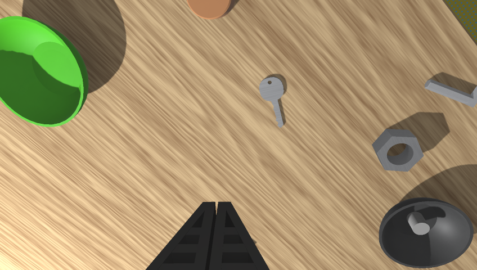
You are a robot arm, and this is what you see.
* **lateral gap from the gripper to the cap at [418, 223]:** 20.1 cm to the right
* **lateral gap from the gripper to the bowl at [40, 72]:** 23.1 cm to the left
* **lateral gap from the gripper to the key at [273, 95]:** 4.1 cm to the right
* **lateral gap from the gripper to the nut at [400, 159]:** 17.5 cm to the right
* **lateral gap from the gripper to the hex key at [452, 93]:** 20.7 cm to the right
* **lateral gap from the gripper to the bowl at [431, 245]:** 22.8 cm to the right
